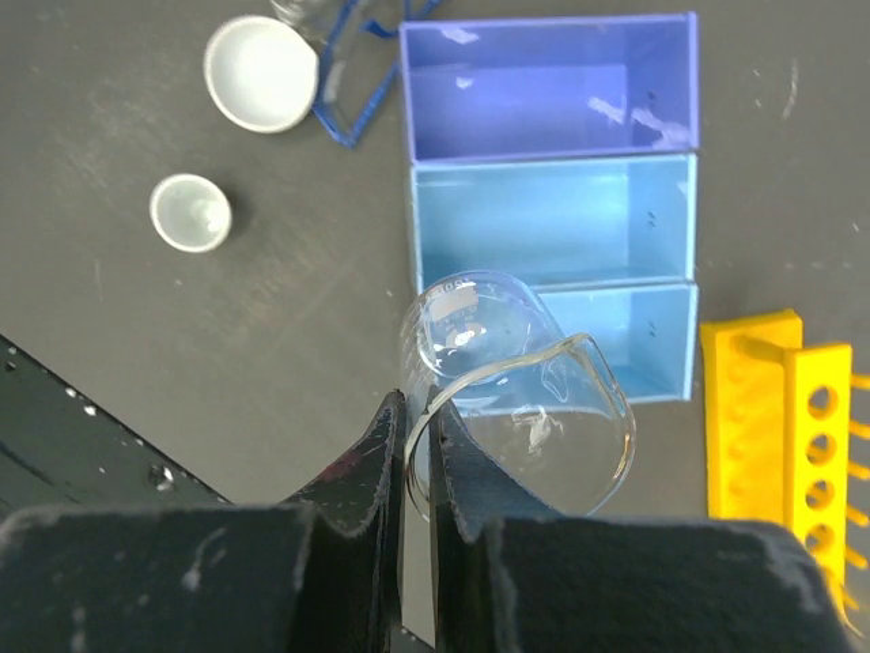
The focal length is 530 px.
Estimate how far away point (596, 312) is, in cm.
39.5
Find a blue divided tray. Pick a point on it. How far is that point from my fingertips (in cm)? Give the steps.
Where the fingertips would meet: pixel (421, 403), depth ≈ 14.9 cm
Blue divided tray: pixel (545, 87), depth ≈ 36.3 cm
Forward = object depth − fingertip depth = 36.3 − 14.9 = 21.4 cm
Right of the fingertips ≈ 8.0 cm
Down from the fingertips ≈ -18.7 cm
Straight-line distance = √(forward² + right² + down²) = √(21.4² + 8.0² + (-18.7)²) = 29.5 cm
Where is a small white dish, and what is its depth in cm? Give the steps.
Location: (261, 67)
Edges: (204, 74), (317, 74)
Apparent span = 317 − 204 = 113 px
Physical span ≈ 6.7 cm
Depth = focal length × physical span / apparent span = 530 × 6.7 / 113 = 31.4 cm
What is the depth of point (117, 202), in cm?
34.3
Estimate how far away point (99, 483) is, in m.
0.370
